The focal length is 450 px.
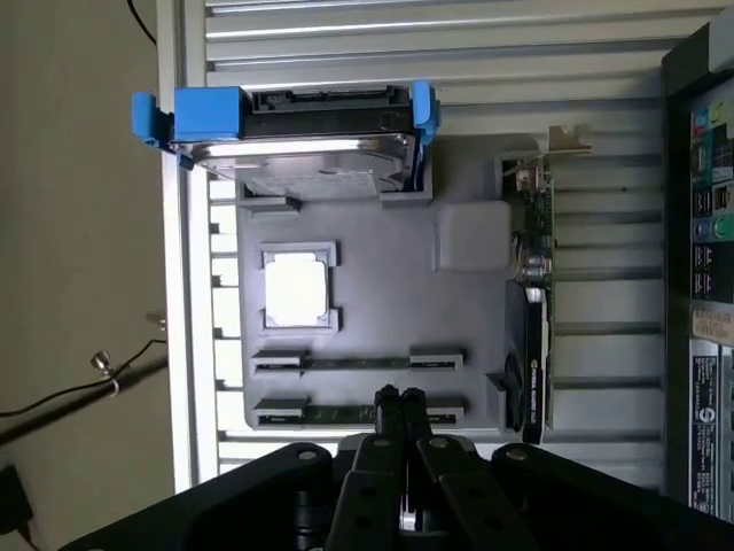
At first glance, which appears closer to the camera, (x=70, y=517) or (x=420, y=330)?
(x=420, y=330)

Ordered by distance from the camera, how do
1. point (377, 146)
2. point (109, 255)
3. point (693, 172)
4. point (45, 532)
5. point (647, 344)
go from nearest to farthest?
point (377, 146), point (693, 172), point (647, 344), point (109, 255), point (45, 532)

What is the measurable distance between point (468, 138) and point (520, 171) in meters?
0.073

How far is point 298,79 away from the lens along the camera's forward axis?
330mm

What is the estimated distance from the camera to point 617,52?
0.311 metres

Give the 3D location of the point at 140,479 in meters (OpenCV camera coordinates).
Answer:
(-0.660, 0.580, 1.307)

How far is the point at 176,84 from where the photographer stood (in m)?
0.336

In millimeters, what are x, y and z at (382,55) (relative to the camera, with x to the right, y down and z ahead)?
(12, -163, 325)

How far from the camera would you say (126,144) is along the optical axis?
1253 millimetres

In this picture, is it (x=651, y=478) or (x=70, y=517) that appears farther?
(x=70, y=517)

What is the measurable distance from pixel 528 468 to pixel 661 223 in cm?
28.9

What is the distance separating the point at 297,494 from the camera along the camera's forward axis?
0.097 meters

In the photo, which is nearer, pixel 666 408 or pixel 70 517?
pixel 666 408

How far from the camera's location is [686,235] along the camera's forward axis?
0.297 metres

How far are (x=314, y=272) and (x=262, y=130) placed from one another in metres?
0.146

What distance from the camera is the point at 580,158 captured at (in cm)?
31.8

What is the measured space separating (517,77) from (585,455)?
276 mm

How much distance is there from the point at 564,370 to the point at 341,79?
0.267m

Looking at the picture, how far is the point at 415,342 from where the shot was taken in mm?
320

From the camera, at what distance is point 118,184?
1.260 meters

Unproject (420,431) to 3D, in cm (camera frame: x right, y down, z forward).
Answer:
(1.5, 4.2, 12.7)

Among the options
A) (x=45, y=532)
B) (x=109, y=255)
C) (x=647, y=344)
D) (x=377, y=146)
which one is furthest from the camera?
(x=45, y=532)

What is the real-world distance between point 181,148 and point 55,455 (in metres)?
1.550
